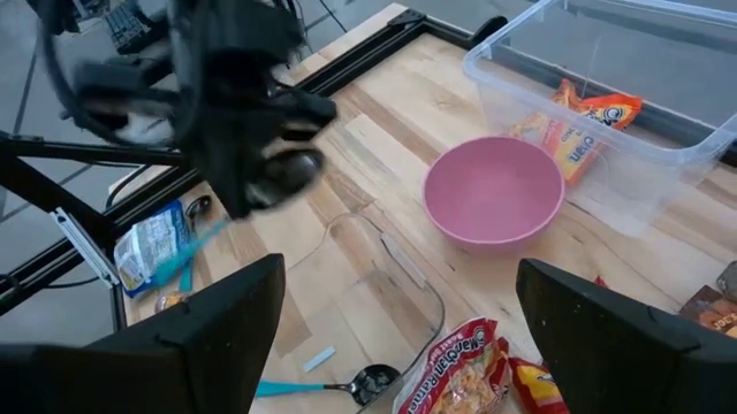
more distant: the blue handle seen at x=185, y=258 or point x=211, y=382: blue handle seen at x=185, y=258
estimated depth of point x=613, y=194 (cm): 39
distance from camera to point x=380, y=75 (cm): 73
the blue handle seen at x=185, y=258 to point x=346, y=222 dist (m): 0.26
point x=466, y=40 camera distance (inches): 27
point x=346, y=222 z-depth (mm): 538
